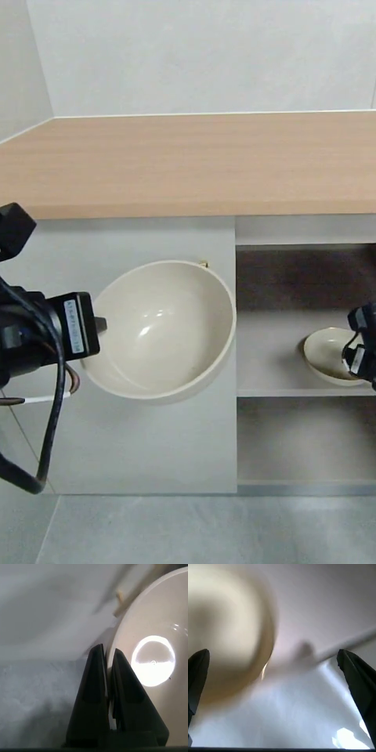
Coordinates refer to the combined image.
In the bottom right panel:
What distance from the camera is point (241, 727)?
50.9 cm

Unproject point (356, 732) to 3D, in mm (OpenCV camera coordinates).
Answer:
(208, 214, 512)

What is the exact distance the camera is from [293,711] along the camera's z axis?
20.58 inches

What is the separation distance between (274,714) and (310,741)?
129 millimetres

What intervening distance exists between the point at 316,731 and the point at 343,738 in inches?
2.97

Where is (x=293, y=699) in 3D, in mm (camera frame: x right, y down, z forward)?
(35, 128, 530)

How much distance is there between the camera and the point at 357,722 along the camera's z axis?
1.694 feet

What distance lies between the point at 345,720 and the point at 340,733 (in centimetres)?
4.0

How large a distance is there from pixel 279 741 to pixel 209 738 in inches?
8.31

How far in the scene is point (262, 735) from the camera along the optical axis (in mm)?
507

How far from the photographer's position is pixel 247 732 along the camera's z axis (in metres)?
0.507

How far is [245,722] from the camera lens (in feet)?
1.682

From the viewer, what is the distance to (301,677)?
542 mm

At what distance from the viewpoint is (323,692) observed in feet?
1.748
